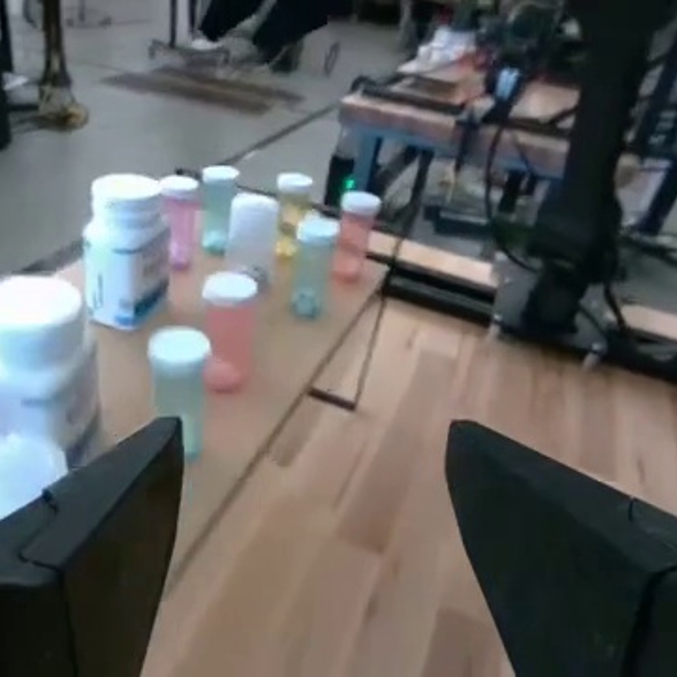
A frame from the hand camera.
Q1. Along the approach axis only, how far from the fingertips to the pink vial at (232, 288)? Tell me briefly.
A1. Roughly 19.9 centimeters ahead of the tips.

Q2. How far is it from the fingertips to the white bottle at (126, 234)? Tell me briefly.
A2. My estimate: 25.9 centimeters.

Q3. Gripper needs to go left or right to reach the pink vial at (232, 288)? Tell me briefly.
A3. It's left for the pink vial at (232, 288).

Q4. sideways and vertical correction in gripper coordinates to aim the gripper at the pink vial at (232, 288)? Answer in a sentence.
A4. It's 3.0 centimeters to the left and 2.3 centimeters down in the gripper's frame.

